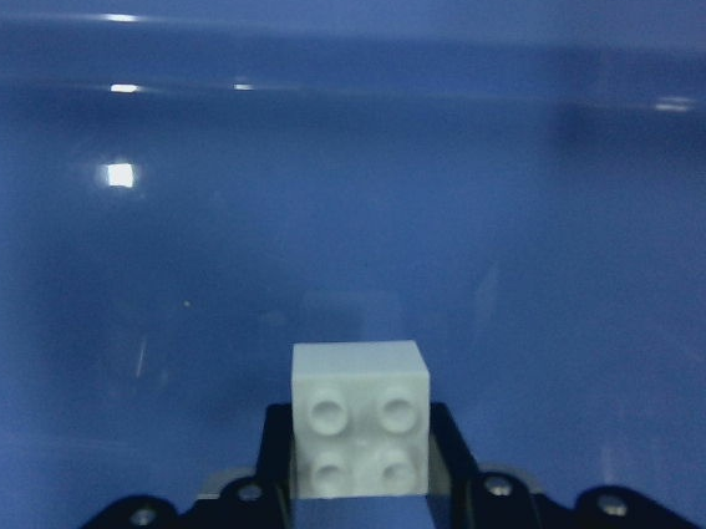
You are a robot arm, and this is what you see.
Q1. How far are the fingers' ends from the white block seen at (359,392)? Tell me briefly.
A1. About 2.6 centimetres.

